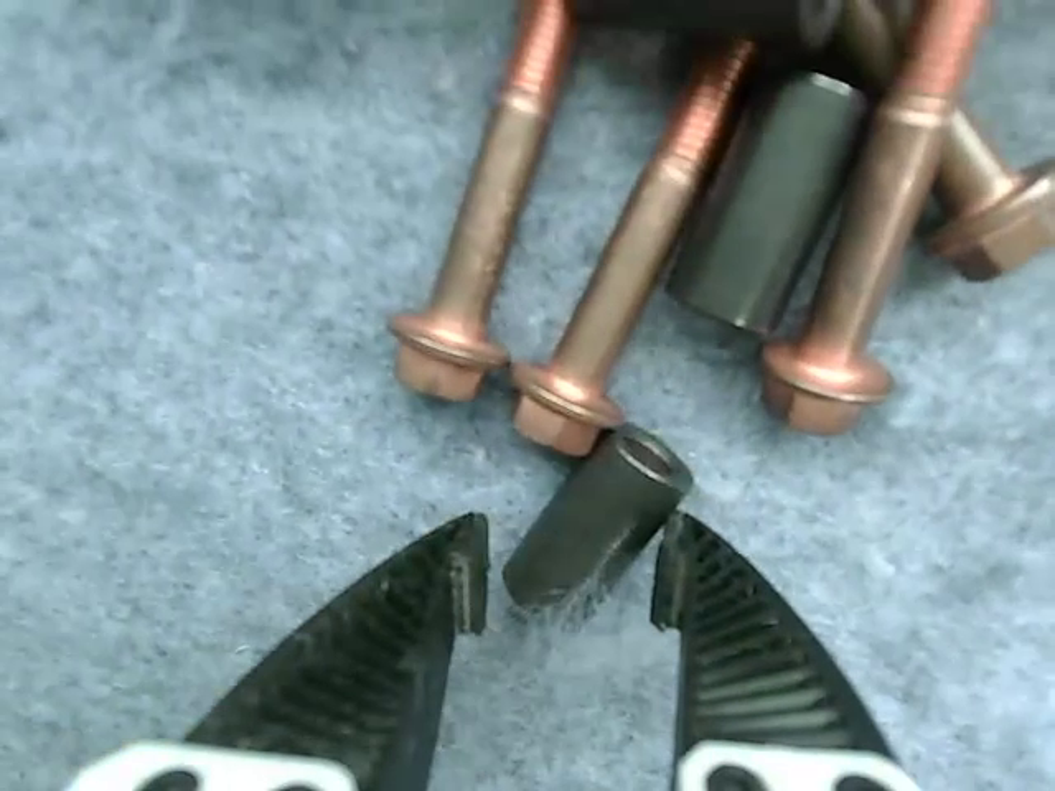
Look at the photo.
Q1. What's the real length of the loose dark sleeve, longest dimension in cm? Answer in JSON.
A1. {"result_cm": 3.5}

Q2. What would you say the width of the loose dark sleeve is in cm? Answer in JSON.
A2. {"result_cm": 1.6}

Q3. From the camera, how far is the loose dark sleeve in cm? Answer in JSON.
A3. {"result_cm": 11.3}

